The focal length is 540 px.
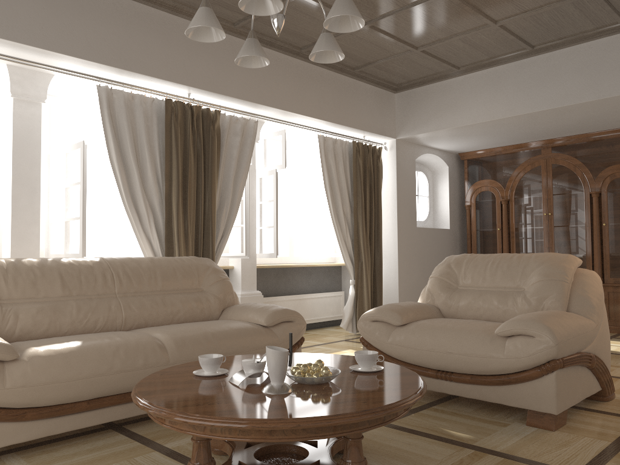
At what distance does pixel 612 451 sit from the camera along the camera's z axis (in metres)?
2.40

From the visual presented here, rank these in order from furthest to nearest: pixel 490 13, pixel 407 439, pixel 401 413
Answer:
1. pixel 490 13
2. pixel 407 439
3. pixel 401 413

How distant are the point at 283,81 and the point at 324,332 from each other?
2898mm

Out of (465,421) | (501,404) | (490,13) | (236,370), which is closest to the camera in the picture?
(236,370)

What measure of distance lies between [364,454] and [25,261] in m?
2.16

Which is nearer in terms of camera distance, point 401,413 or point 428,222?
point 401,413

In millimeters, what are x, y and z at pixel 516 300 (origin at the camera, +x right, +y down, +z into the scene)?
(1290, 422, 3359)

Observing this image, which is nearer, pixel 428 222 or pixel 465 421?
pixel 465 421

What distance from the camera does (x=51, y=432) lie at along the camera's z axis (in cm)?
245

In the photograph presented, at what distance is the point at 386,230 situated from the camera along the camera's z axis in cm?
655

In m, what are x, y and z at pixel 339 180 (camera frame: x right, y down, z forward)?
(0.34, -0.59, 6.03)

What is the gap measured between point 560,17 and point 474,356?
3.23m

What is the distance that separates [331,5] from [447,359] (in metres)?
2.90

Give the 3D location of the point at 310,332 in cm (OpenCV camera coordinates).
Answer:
(1, 117, 628)

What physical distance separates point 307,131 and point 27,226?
3.11 metres

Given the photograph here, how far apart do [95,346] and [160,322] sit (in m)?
0.78

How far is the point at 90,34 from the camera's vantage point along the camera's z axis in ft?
12.6

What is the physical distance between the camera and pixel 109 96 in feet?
13.5

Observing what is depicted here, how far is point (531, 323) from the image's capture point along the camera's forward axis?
9.17 ft

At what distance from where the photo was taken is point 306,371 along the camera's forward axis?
209 centimetres

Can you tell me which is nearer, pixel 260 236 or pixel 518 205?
pixel 260 236

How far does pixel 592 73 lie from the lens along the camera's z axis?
4.95 meters

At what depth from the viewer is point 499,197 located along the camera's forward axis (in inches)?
277
